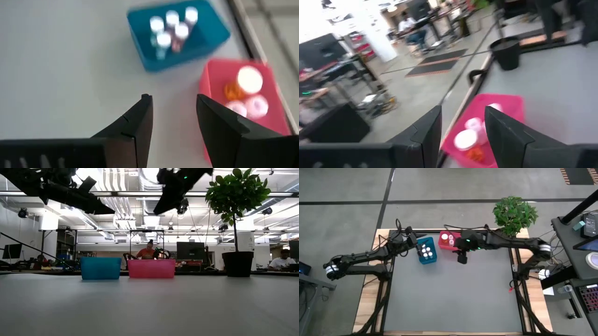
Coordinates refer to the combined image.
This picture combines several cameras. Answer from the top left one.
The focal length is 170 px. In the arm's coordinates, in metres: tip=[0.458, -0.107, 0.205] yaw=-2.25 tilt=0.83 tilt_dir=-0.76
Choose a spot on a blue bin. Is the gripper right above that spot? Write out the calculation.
Blue bin: pixel (174, 61)
Where the gripper would land: (158, 137)
Gap right in the picture: about 0.027 m
Gap up in the picture: about 0.136 m
Picture right, in the arm's axes = (cos(yaw), sin(yaw)) = (cos(-2.25), sin(-2.25)) = (-0.628, -0.778)
Picture up, in the arm's axes = (-sin(yaw), cos(yaw)) = (0.778, -0.628)
Move = gap right * picture right + gap up * picture up = 0.027 * (-0.628, -0.778) + 0.136 * (0.778, -0.628) = (0.089, -0.106) m
Target = tip + move = (0.458, -0.107) + (0.089, -0.106) = (0.547, -0.213) m
Distance to move = sqrt(0.089^2 + (-0.106)^2) = 0.138 m
Lined up (within 0.02 m)? 0.138 >= 0.02, so no
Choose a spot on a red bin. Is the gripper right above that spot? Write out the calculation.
Red bin: pixel (213, 78)
Where the gripper would land: (158, 137)
Gap right in the picture: about 0.115 m
Gap up in the picture: about 0.116 m
Picture right, in the arm's axes = (cos(yaw), sin(yaw)) = (cos(-2.25), sin(-2.25)) = (-0.628, -0.778)
Picture up, in the arm's axes = (-sin(yaw), cos(yaw)) = (0.778, -0.628)
Move = gap right * picture right + gap up * picture up = 0.115 * (-0.628, -0.778) + 0.116 * (0.778, -0.628) = (0.018, -0.162) m
Target = tip + move = (0.458, -0.107) + (0.018, -0.162) = (0.476, -0.269) m
Distance to move = sqrt(0.018^2 + (-0.162)^2) = 0.163 m
Lined up (within 0.02 m)? 0.163 >= 0.02, so no
